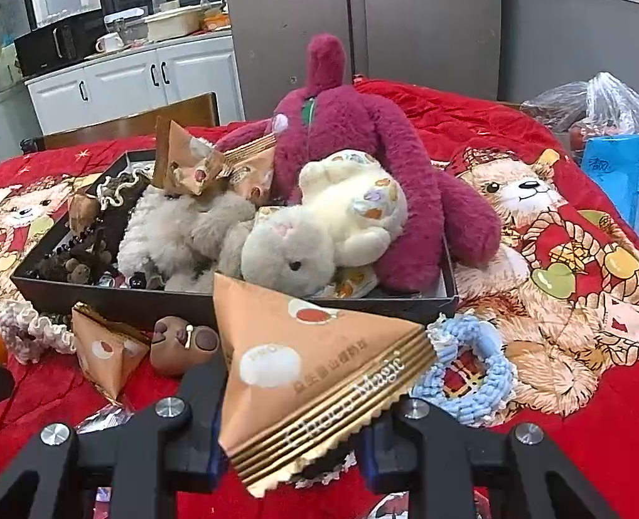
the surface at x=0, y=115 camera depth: 1.48 meters
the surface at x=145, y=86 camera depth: 1.57 meters
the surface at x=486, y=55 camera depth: 1.06 meters
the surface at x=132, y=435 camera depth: 0.07 meters
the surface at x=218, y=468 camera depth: 0.07 meters
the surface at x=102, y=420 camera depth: 0.18 meters
